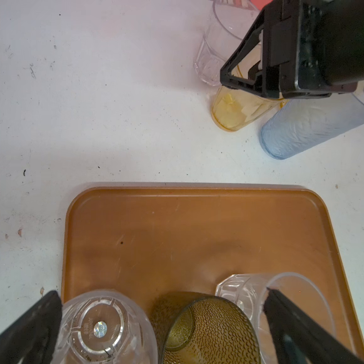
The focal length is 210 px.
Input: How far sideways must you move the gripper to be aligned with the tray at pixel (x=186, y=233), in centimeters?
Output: right by 3.2
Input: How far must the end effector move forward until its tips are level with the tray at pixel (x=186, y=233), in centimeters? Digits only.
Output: 15.3
